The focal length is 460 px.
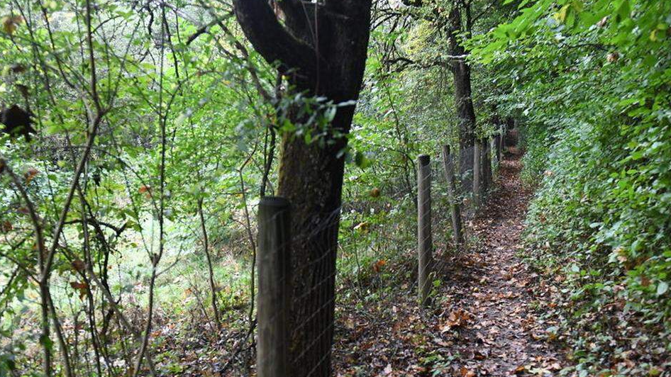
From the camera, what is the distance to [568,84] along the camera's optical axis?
775cm

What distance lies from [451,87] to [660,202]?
11.2 m

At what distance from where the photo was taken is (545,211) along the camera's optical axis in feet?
27.5

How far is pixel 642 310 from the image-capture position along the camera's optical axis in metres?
3.57

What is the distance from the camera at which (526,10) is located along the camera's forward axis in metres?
4.43

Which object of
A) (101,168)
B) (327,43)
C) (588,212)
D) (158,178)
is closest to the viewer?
(327,43)

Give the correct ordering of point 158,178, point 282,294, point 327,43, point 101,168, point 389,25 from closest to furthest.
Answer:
point 282,294, point 327,43, point 101,168, point 158,178, point 389,25

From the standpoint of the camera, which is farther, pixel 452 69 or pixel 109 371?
pixel 452 69

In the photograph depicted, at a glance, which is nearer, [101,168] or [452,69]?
[101,168]

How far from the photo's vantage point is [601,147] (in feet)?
19.8

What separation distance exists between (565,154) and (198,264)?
23.5 ft

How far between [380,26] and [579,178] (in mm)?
4162

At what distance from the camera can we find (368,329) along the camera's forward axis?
17.2 feet

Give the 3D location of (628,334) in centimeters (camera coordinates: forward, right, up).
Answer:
(392, 253, -126)

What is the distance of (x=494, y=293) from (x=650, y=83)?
3281 millimetres

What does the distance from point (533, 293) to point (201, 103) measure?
493cm

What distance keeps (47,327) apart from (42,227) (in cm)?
68

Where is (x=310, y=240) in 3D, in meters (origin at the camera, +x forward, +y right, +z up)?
(2.85, -0.16, -0.33)

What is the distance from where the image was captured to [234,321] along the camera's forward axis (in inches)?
258

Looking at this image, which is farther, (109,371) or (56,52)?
(109,371)

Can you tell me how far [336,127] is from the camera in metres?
3.00

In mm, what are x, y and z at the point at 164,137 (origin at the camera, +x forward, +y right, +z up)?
(3193, -1190, 351)

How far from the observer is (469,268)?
7181mm
